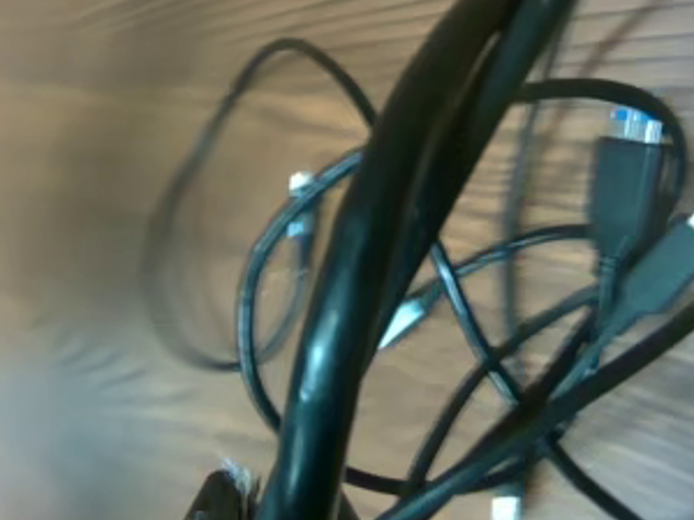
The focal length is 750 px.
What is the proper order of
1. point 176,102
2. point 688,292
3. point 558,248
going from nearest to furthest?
point 688,292 → point 558,248 → point 176,102

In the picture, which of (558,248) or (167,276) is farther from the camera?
(167,276)

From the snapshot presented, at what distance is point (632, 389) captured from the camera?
0.819ft

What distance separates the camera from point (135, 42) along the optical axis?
0.420 meters

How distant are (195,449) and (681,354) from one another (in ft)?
0.875

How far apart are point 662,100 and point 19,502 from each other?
548 mm

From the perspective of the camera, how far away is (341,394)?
6.7 cm

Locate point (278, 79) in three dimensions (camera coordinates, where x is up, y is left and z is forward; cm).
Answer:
(8.4, 3.2, 34.6)

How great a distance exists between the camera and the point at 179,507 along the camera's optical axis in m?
0.428

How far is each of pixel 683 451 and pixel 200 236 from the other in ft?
0.817

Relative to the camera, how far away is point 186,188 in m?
0.399

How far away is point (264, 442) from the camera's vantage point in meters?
0.372

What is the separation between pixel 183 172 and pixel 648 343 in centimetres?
25.5

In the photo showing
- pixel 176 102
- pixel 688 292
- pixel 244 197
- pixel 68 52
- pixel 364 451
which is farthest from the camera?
pixel 68 52

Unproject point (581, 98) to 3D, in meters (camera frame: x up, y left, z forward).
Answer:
(0.053, -0.077, 0.251)

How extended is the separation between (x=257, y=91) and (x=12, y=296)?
12.23 inches

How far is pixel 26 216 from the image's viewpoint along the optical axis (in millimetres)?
530

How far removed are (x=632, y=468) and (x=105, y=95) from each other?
0.353m

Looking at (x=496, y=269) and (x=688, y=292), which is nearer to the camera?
(x=688, y=292)

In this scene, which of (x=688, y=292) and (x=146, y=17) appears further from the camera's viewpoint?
(x=146, y=17)

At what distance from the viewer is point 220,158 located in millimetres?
377

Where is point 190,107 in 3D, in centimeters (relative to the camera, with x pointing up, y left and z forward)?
(8.1, 8.3, 39.2)

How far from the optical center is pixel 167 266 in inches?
16.39
